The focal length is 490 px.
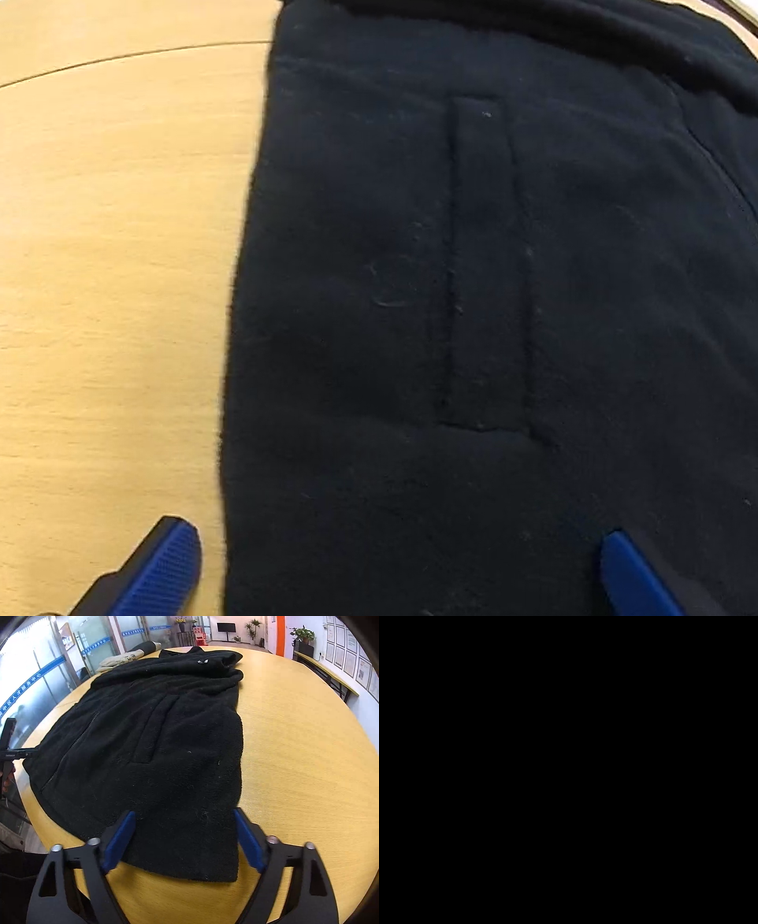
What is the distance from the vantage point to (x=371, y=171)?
0.16 meters

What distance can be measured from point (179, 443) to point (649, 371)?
133 millimetres

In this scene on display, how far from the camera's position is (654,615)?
69 mm

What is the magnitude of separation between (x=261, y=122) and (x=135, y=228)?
0.200 ft

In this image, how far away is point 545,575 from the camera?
0.329 ft

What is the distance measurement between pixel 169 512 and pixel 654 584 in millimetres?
110

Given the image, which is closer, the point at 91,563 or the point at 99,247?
the point at 91,563

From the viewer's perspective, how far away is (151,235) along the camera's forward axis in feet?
0.46

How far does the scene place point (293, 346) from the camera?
0.402ft

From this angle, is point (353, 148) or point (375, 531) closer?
point (375, 531)

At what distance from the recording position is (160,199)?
148 mm

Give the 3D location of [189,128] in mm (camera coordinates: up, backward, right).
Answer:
(69, -166, -71)

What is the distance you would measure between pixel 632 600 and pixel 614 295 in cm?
9.1

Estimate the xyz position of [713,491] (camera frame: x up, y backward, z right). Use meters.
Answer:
(-0.052, -0.115, 0.102)

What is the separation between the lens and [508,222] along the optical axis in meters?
0.15

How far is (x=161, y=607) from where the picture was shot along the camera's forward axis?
0.08 m

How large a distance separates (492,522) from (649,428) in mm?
57

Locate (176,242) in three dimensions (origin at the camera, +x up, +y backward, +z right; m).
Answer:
(0.022, -0.140, -0.061)

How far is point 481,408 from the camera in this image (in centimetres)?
12.0

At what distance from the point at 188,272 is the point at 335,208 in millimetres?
47
